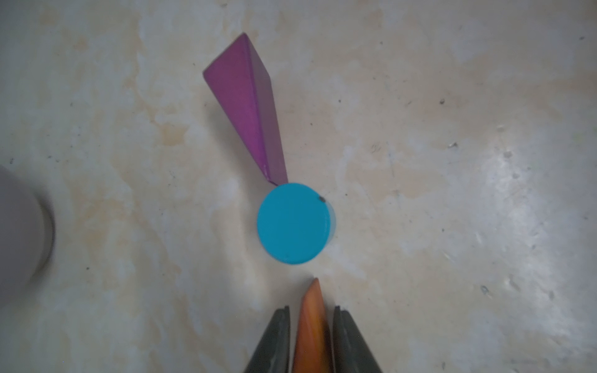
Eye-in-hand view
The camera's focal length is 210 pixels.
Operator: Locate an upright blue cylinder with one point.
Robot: (292, 222)
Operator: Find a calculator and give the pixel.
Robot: No calculator visible
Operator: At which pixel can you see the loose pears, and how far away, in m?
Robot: Can't see any loose pears
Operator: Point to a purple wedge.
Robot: (248, 100)
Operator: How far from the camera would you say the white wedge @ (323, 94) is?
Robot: No white wedge in this image
